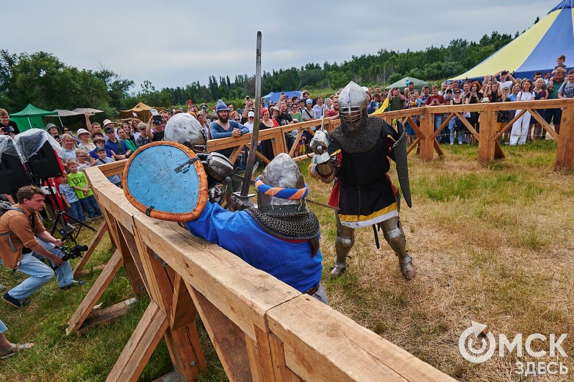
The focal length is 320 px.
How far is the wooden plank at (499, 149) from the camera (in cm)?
647.3
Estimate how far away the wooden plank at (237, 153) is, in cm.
506.4
